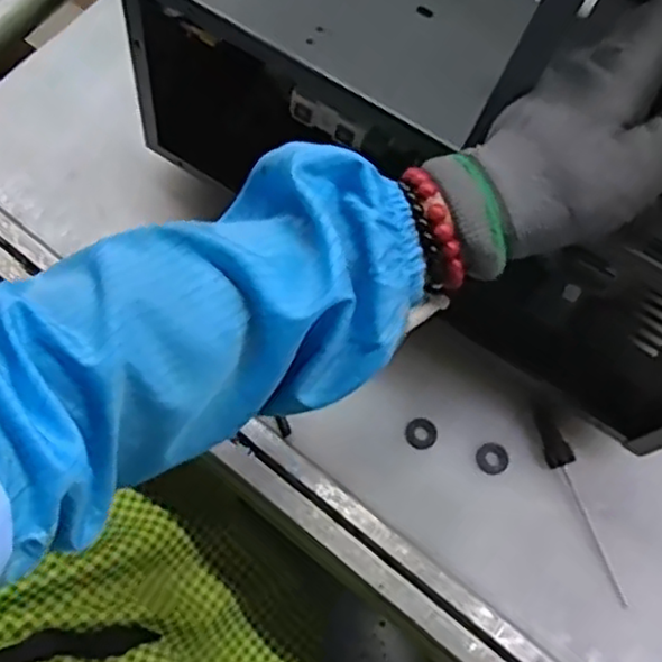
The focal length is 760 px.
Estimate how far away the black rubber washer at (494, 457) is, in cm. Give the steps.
Opposite edges: (475, 458), (509, 458)
Actual span ≈ 2.4 cm
Apparent span = 509 − 475 = 34 px
Distance = focal length × actual span / apparent span = 760 × 2.4 / 34 = 53.6 cm
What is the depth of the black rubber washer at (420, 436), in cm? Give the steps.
Opposite edges: (404, 434), (437, 434)
Actual span ≈ 2.4 cm
Apparent span = 437 − 404 = 33 px
Distance = focal length × actual span / apparent span = 760 × 2.4 / 33 = 55.3 cm
